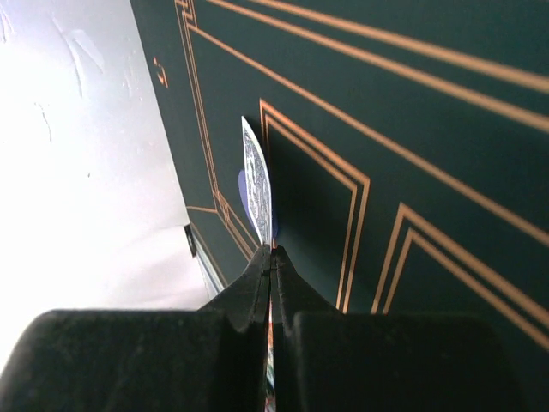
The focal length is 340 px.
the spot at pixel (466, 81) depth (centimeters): 6.9
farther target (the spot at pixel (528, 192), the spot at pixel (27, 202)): spot at pixel (27, 202)
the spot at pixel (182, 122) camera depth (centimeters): 35.2
